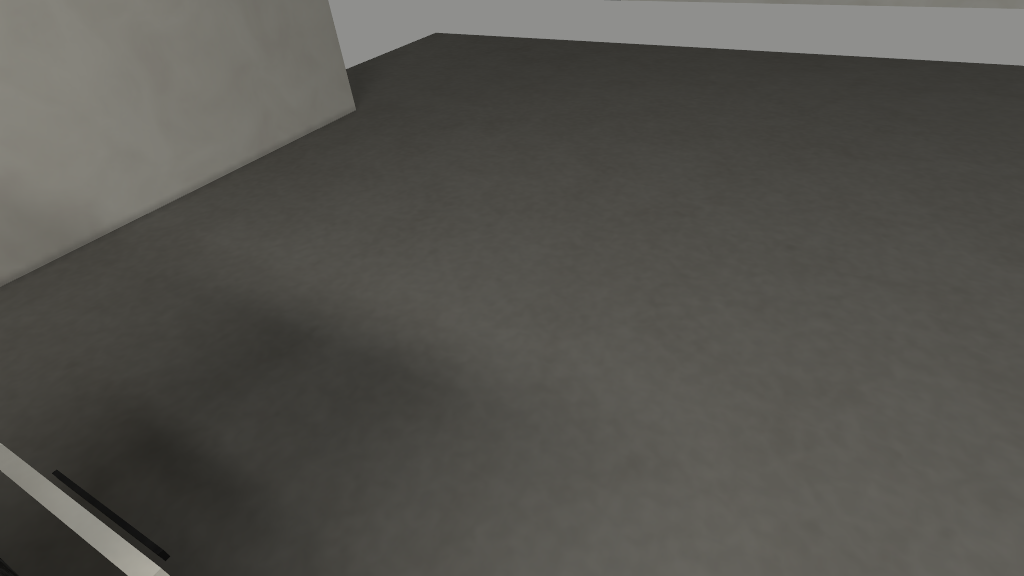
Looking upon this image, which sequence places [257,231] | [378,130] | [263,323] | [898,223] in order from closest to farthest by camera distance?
[263,323]
[898,223]
[257,231]
[378,130]

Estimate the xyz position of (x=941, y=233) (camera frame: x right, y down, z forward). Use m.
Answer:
(1.799, -0.228, 2.094)

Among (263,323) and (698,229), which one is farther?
(698,229)

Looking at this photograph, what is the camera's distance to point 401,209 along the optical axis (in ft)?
8.323

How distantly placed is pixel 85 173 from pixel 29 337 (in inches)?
34.80

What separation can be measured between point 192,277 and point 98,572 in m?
1.271

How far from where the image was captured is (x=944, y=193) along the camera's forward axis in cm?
234.0

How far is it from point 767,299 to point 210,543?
74.51 inches

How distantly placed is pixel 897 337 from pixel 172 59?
345.2 centimetres

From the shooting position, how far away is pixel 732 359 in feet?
5.329

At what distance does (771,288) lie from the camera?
1.886 metres

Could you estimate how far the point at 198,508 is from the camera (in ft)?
4.369

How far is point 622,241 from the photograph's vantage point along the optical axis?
2192 mm

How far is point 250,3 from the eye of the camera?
287.7 centimetres

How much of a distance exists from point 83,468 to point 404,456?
941 millimetres

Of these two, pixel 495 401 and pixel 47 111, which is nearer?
pixel 495 401

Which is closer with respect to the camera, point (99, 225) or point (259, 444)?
point (259, 444)

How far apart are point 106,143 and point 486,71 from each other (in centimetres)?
287.2

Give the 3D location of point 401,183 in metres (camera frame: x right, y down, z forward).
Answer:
(-0.611, -0.578, 2.767)

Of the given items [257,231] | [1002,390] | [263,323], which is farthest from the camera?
[257,231]

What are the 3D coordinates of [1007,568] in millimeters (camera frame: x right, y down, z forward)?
(1094, 619, 1104)

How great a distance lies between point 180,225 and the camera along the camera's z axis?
254.7cm

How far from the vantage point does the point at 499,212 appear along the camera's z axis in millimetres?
2453
